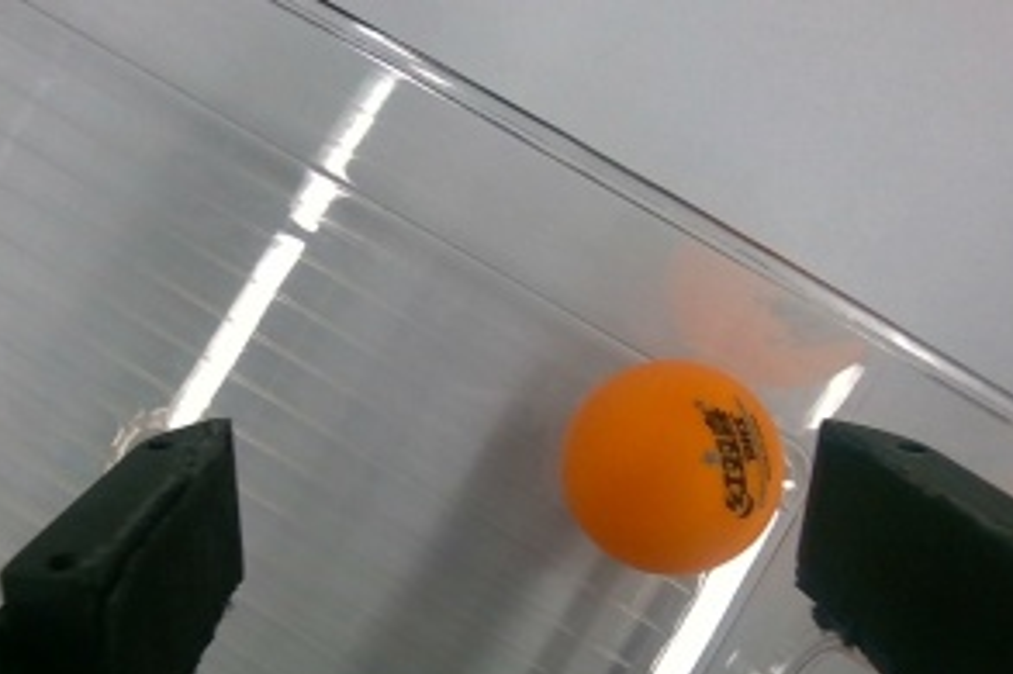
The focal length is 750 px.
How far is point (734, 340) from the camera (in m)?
0.17
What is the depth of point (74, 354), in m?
0.18
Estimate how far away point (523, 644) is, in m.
0.17
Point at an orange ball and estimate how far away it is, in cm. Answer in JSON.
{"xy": [672, 464], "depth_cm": 13.7}
